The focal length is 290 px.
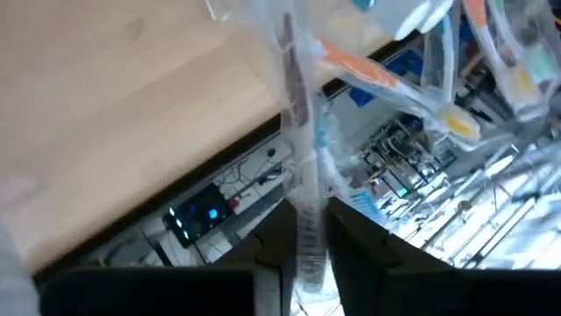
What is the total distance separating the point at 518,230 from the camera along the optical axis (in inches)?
129.88

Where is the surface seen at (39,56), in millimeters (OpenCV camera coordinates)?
(-122, -51, 140)

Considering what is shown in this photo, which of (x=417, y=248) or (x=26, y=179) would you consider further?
(x=26, y=179)

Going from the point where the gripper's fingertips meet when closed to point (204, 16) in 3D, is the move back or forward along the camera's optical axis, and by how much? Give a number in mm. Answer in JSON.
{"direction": "forward", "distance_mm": 75}

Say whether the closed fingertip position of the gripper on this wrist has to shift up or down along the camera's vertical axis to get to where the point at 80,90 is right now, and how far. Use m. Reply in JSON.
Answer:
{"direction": "up", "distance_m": 0.059}

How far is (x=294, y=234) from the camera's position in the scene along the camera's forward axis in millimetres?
82

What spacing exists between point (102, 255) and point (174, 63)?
9.93 inches

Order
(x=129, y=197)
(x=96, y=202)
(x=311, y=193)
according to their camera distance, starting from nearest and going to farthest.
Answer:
(x=311, y=193) → (x=96, y=202) → (x=129, y=197)

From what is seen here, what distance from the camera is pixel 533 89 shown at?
0.200 metres

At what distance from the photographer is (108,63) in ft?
0.546

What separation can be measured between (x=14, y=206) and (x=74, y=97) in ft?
0.358

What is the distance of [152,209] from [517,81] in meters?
0.365

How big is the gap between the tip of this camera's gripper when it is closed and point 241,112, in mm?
222

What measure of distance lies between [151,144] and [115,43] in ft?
0.362

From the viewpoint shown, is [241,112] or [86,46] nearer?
[86,46]

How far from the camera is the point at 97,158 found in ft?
0.734

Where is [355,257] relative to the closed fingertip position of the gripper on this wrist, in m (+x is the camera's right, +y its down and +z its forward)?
(0.008, 0.007, -0.037)

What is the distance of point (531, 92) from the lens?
0.654 ft

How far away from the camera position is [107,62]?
6.52 inches

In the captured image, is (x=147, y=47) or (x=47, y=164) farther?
(x=47, y=164)

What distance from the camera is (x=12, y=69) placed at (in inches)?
5.40

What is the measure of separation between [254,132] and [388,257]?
1.025 ft

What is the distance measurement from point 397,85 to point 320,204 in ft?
0.412

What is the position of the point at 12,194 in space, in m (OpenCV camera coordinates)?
(-0.190, 0.025, 0.197)

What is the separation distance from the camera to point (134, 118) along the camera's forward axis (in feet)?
0.707

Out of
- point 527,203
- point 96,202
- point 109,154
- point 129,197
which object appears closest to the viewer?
point 109,154

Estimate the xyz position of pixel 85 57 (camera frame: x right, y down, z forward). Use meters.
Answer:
(-0.109, -0.056, 0.155)
